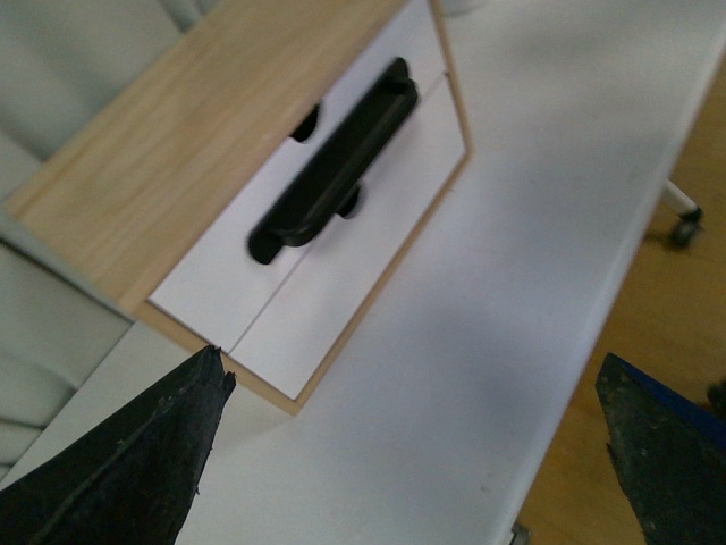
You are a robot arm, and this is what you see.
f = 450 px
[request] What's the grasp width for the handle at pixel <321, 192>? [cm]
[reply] Approx. 3.7 cm.
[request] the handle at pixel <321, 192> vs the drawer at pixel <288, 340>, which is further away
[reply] The drawer.
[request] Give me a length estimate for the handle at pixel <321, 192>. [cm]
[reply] Approx. 18.1 cm.
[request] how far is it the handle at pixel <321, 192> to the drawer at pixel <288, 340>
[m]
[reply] Approx. 0.128 m.
